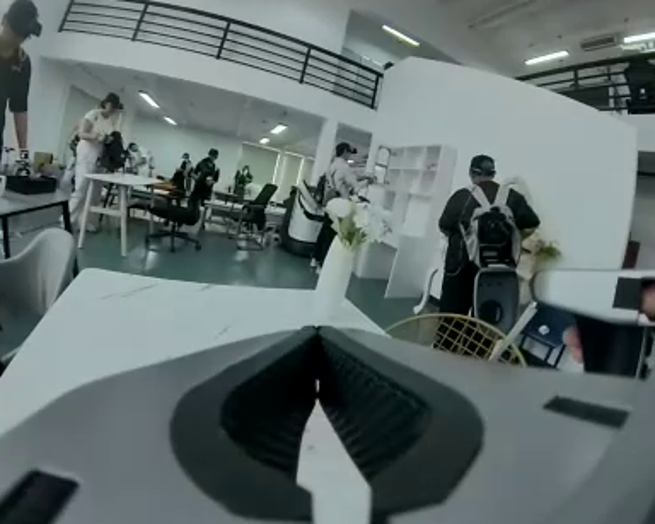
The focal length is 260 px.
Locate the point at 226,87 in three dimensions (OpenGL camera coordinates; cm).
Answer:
(-162.2, 270.6, -326.4)

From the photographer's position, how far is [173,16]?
255.2 centimetres

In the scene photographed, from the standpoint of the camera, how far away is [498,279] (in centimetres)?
152.0

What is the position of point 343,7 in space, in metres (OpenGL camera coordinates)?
(0.404, 4.818, -3.428)

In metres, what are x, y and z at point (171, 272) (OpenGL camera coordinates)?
(-1.444, -0.147, -2.201)

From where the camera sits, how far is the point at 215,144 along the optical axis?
20.808ft

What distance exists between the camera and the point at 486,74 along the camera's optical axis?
2.17 m

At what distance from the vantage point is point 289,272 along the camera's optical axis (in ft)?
10.32

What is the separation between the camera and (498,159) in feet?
7.32

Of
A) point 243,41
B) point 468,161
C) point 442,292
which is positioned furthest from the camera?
point 243,41

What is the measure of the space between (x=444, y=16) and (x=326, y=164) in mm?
4836

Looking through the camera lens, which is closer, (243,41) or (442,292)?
(442,292)

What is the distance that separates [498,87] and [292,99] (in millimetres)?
3097

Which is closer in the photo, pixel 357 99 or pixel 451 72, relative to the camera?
pixel 451 72

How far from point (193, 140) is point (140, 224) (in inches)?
164.79

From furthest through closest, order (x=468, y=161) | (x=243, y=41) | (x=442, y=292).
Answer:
(x=243, y=41) → (x=468, y=161) → (x=442, y=292)

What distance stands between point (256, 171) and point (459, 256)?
22.936 ft

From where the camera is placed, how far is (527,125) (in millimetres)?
1905

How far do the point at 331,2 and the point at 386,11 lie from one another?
1.25 m

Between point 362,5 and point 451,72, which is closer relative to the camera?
point 451,72

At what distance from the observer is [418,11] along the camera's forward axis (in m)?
3.82

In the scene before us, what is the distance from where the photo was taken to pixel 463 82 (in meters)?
2.47

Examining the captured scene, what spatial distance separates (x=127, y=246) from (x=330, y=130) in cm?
359.1
